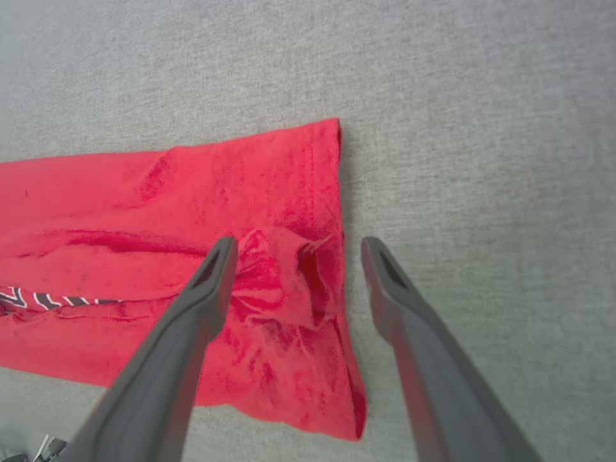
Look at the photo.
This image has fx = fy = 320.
3D distance between the garment near column 143, row 193 and the point at column 9, row 417: 24.7 centimetres
the point at column 425, row 373 depth (from camera): 6.8 centimetres
camera range to the garment near column 143, row 193: 17.8 centimetres
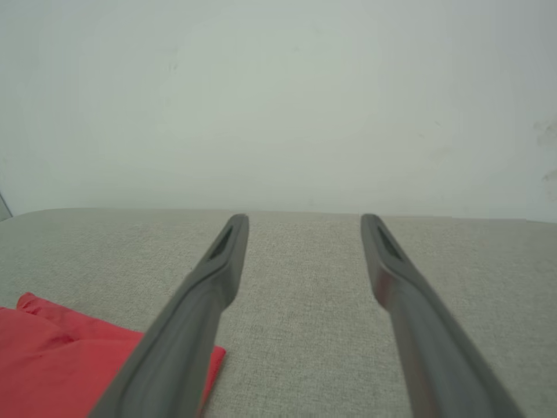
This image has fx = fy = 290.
3D distance between the point at column 209, row 42 and the garment near column 36, row 359: 54.4 centimetres
the garment near column 36, row 359 depth (from camera): 23.5 centimetres
camera range to the point at column 466, row 175: 53.2 centimetres
